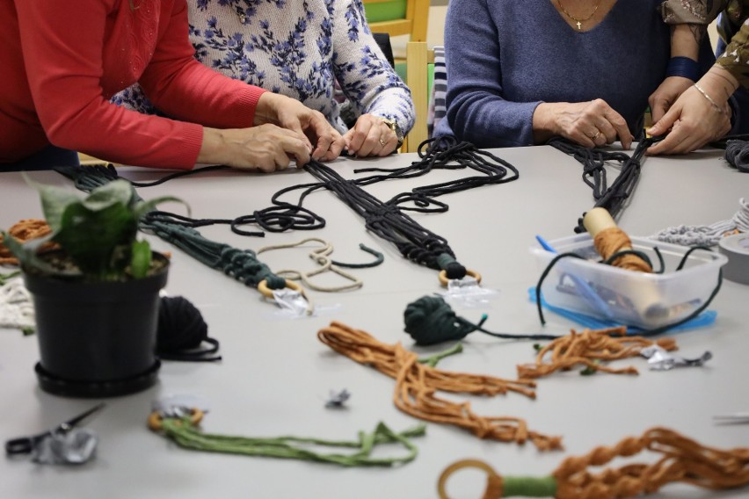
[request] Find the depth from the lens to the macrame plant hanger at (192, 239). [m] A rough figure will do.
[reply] 1.64
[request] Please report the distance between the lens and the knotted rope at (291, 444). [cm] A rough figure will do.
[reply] 114
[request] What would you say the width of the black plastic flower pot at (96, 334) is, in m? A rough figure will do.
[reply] 0.11
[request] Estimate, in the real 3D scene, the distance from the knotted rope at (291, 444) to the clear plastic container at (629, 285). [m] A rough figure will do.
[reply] 0.42
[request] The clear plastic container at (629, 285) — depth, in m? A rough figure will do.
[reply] 1.35
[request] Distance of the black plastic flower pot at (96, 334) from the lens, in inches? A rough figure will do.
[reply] 46
